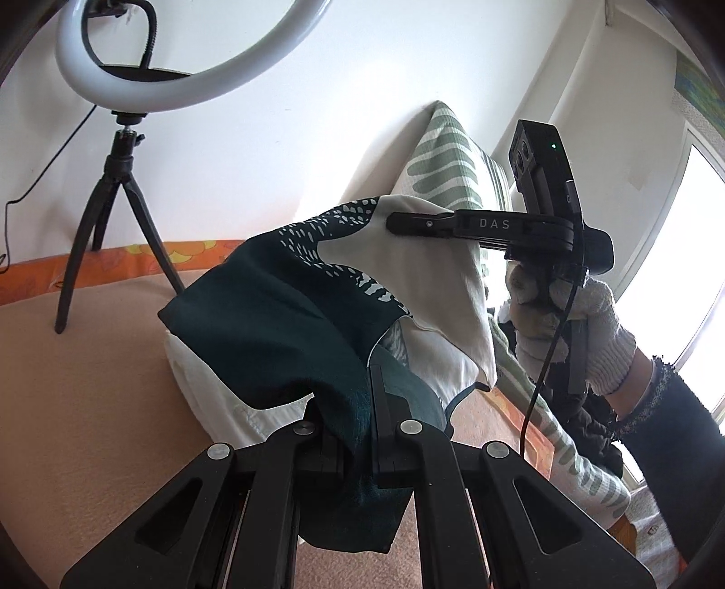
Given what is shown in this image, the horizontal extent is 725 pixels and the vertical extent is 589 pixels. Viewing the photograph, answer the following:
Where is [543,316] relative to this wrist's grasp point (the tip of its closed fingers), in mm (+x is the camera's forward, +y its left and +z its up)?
(50, -144, 23)

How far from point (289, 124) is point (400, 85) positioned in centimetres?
26.6

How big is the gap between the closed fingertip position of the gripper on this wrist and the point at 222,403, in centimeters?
11.4

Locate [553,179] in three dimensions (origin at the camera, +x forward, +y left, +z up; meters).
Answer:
(0.149, -0.142, 0.087)

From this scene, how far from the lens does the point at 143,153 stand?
25.3cm

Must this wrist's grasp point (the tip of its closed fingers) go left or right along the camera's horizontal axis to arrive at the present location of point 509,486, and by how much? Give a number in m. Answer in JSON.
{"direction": "right", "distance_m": 0.038}

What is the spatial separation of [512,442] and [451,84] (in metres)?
0.791

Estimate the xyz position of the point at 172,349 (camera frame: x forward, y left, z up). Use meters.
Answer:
(0.206, 0.163, -0.044)

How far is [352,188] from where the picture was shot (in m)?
0.600

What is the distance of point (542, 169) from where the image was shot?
0.152 meters

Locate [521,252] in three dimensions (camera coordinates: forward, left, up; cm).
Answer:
(17.0, -11.6, 3.3)

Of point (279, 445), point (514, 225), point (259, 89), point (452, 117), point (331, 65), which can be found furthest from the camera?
point (452, 117)

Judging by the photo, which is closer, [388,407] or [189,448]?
[388,407]

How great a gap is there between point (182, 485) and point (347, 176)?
1.977 ft

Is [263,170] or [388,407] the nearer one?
[388,407]

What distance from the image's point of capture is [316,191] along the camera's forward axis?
53.7cm

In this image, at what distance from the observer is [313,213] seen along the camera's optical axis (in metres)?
0.580

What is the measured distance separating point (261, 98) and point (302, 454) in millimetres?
442

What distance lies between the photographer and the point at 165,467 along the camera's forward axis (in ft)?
0.482

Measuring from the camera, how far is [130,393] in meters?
0.174

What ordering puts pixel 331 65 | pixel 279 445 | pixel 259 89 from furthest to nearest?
pixel 331 65, pixel 259 89, pixel 279 445

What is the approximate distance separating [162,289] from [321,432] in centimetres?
30.7

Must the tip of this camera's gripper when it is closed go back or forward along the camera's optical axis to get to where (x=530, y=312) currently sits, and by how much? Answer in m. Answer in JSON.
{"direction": "forward", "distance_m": 0.056}

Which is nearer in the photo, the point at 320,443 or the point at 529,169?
the point at 320,443

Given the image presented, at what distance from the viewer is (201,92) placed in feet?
0.548

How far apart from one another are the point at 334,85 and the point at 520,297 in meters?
0.442

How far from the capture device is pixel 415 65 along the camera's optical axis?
42.6cm
